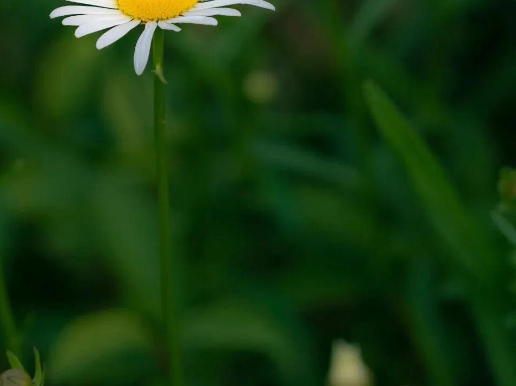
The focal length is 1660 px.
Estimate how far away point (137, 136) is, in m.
0.523
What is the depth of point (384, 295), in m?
0.500
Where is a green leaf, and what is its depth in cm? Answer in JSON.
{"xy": [432, 187], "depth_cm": 41.4}
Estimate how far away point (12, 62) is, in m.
0.623
